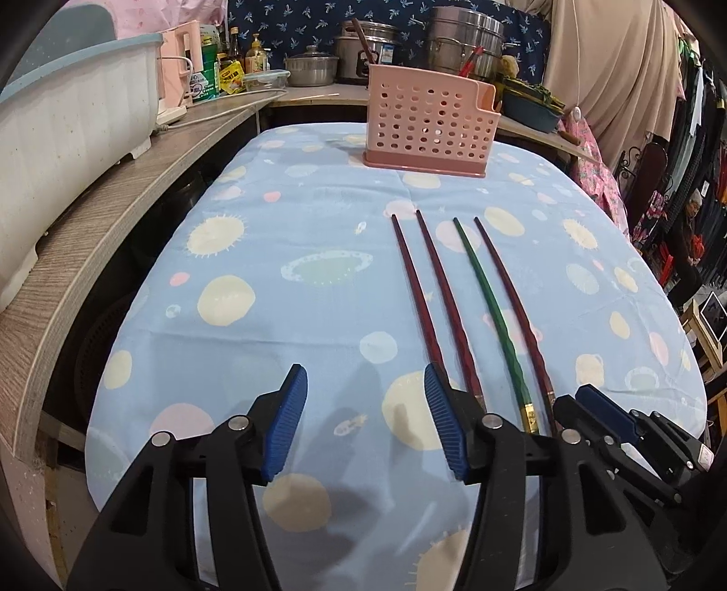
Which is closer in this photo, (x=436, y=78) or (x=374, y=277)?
(x=374, y=277)

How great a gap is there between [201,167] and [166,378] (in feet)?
1.688

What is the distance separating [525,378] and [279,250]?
221mm

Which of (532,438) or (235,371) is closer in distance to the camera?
(532,438)

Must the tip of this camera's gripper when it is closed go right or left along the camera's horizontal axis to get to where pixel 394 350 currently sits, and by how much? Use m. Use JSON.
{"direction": "right", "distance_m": 0.020}

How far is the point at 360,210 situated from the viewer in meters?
0.280

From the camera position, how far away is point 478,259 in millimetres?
243

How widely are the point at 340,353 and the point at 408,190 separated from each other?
21.8cm

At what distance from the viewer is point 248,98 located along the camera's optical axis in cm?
47.9

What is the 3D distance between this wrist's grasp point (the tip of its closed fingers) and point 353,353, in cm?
4.6

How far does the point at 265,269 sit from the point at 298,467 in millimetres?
154

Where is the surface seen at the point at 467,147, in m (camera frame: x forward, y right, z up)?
(0.336, 0.145, 0.207)

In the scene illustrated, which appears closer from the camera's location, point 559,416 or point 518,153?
point 559,416

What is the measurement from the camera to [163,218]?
43.8 centimetres

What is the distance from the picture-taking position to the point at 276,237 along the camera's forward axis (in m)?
0.245

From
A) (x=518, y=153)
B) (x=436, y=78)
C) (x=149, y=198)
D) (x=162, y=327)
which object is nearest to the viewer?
(x=162, y=327)

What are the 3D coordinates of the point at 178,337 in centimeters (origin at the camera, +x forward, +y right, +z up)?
(17.1, -13.7, -3.1)

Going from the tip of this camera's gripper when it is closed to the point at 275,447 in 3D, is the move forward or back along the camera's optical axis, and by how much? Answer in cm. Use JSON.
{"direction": "back", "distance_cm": 5.8}

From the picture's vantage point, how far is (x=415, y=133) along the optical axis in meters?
0.321

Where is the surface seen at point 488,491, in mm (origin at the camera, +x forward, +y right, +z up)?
(48, 29, -46)

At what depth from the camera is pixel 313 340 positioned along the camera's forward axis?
18.0 centimetres

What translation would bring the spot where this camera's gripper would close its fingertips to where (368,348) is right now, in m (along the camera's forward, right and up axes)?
(0.049, 0.003, 0.000)

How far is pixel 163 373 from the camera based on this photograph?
15.1 cm

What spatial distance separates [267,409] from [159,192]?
25.7 centimetres

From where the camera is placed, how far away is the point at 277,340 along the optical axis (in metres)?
0.178

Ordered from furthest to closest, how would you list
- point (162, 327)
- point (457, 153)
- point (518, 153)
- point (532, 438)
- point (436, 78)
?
point (518, 153) > point (457, 153) > point (436, 78) > point (162, 327) > point (532, 438)

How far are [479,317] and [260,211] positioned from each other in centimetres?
23.6
